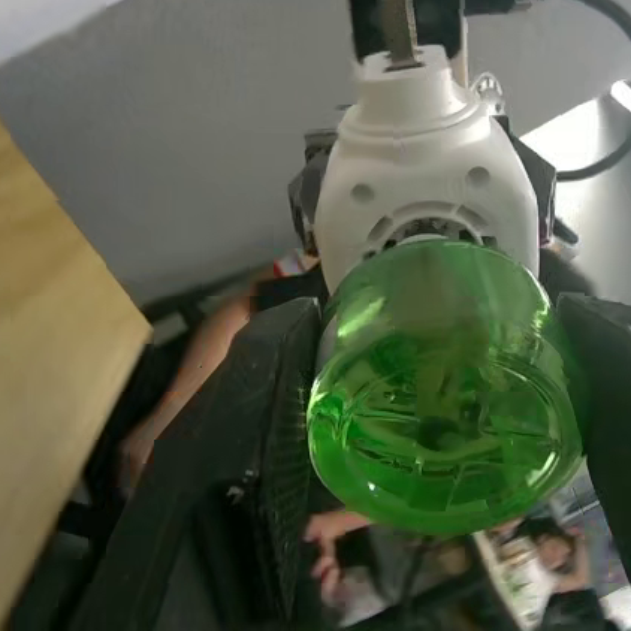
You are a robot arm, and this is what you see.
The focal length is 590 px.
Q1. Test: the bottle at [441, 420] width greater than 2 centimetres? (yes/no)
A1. Yes.

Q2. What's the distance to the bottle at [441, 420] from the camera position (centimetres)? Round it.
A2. 8 centimetres.

